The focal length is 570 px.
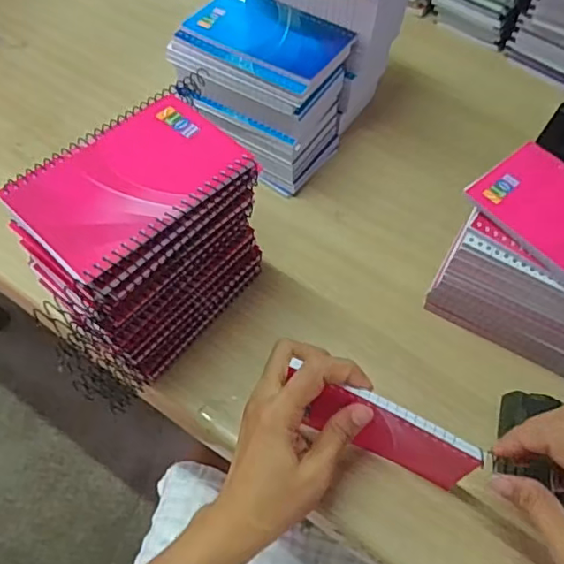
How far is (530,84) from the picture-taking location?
0.627 metres

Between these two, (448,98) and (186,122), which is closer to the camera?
(186,122)

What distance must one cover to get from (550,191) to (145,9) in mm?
553

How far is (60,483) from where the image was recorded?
4.232 ft

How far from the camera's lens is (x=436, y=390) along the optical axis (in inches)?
17.57

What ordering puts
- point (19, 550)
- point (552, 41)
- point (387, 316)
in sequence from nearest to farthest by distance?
point (387, 316) < point (552, 41) < point (19, 550)

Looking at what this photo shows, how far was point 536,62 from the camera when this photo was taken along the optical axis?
652 millimetres

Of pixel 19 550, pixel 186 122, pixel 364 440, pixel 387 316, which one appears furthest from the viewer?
pixel 19 550

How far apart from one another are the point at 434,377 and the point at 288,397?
6.16 inches

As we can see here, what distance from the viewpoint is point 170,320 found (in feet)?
1.345

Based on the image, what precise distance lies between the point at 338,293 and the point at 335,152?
16.4 cm

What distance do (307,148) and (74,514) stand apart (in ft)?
3.506

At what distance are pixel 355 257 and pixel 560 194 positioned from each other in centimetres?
17.8

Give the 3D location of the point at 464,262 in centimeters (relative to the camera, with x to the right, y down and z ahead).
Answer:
(13.1, -1.4, 41.0)

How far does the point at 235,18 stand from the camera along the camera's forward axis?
50.3cm

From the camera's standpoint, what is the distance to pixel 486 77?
2.109ft

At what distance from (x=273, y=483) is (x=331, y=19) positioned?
1.279 feet

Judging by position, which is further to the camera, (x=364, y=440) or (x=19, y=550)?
(x=19, y=550)

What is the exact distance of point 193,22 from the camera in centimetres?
49.5

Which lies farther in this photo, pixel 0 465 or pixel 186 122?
pixel 0 465

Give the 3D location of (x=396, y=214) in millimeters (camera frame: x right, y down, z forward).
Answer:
(110, -65, 545)

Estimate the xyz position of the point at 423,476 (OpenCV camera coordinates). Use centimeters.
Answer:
(10.0, 13.9, 41.1)

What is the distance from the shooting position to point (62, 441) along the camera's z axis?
4.380 feet
